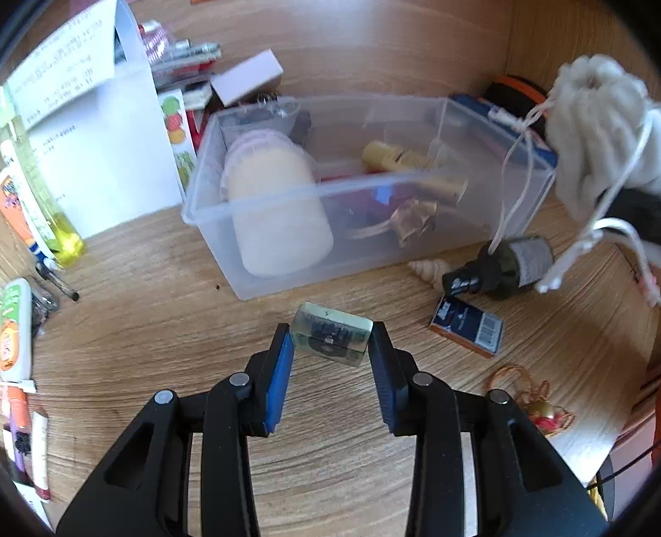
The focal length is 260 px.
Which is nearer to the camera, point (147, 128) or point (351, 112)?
point (147, 128)

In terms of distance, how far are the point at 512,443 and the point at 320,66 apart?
0.39 m

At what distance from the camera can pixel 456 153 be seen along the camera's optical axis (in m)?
0.25

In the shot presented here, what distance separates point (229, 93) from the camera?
0.21m

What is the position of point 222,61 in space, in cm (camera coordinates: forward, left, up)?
(22.1, 13.2, 25.2)

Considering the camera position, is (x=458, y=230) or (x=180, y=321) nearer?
(x=180, y=321)

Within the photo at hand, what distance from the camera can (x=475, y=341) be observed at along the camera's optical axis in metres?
0.13

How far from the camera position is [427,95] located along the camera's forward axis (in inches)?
13.35

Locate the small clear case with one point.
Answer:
(331, 338)

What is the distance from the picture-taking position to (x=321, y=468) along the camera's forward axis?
96mm

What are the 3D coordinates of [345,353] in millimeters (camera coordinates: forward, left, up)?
(111, -6, -38)

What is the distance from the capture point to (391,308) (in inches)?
6.07

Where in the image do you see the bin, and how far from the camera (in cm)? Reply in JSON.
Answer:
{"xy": [256, 262], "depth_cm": 13.3}

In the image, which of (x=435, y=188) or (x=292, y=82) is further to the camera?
(x=292, y=82)

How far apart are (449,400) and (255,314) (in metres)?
0.12

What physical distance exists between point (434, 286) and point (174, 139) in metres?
0.25

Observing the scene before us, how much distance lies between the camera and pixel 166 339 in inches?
5.33

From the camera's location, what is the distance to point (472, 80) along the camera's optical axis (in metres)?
0.33

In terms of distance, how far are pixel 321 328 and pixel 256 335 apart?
52 millimetres
